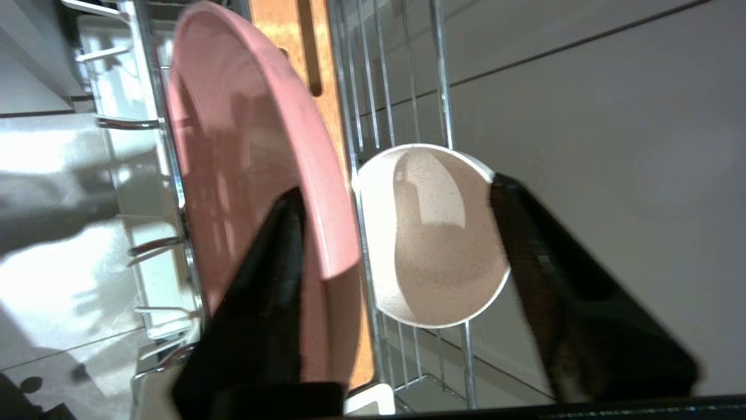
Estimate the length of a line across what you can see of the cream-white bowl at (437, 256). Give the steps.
Real span ≈ 10.8 cm
Edge pixels: (419, 144), (449, 326)
Span in pixels = √((449 − 419)² + (326 − 144)²) = 184 px
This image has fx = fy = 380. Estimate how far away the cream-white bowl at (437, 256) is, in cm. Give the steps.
Distance from the camera = focal length × real span / span in pixels = 380 × 10.8 / 184 = 22.3 cm
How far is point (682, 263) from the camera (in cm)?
24.5
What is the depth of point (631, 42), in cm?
24.3
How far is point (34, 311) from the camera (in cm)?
60.9
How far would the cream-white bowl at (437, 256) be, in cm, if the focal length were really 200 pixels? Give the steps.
Distance from the camera = focal length × real span / span in pixels = 200 × 10.8 / 184 = 11.7 cm
